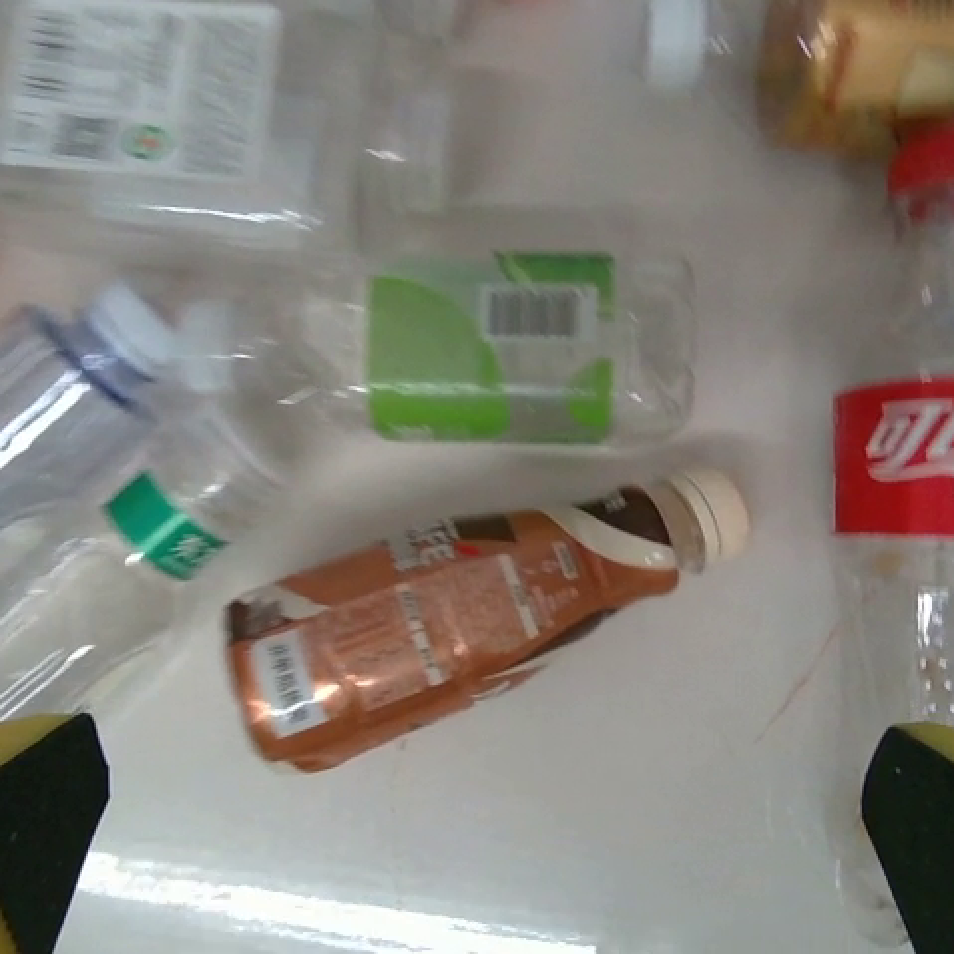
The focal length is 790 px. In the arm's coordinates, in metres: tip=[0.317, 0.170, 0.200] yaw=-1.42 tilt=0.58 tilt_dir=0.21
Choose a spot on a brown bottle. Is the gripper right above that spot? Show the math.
Brown bottle: at (439, 638)
Going straight down, the gripper lands at: (499, 650)
Gap right in the picture ≈ -0.018 m
Gap up in the picture ≈ 0.004 m
Picture right, in the arm's axes = (cos(yaw), sin(yaw)) = (cos(-1.42), sin(-1.42)) = (0.150, -0.989)
Picture up, in the arm's axes = (-sin(yaw), cos(yaw)) = (0.989, 0.150)
Move = gap right * picture right + gap up * picture up = -0.018 * (0.150, -0.989) + 0.004 * (0.989, 0.150) = (0.001, 0.018) m
New position = tip + move = (0.317, 0.170) + (0.001, 0.018) = (0.318, 0.188) m
Length of the move = sqrt(0.001^2 + 0.018^2) = 0.018 m
Lined up (within 0.02 m)? 0.018 < 0.02, so yes
